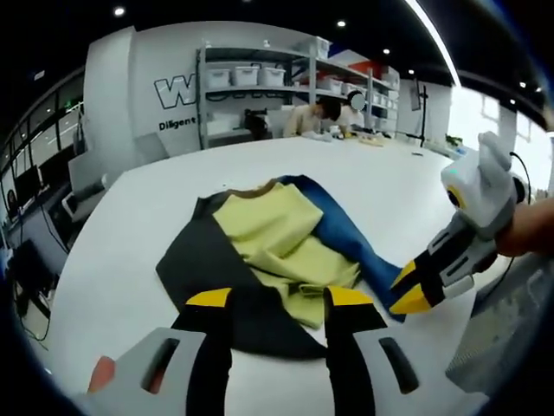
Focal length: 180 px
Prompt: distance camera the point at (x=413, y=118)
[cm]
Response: 331.5

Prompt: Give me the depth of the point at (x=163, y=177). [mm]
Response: 584

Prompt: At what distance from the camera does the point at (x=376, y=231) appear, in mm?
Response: 304

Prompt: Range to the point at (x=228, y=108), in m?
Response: 2.282

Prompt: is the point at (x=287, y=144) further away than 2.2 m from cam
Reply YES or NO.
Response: NO

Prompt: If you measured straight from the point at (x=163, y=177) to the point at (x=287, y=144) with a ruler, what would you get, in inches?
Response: 26.1

